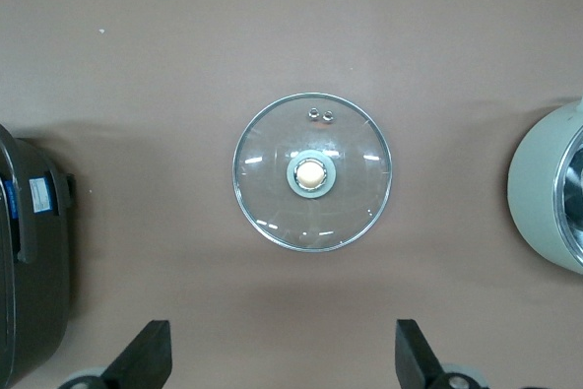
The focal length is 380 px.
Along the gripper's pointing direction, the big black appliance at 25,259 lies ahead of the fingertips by 29 centimetres.
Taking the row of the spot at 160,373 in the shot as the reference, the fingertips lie above it.
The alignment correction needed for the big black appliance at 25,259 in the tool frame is 34 centimetres to the left and 6 centimetres down.
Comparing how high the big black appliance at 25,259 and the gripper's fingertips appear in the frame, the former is higher.
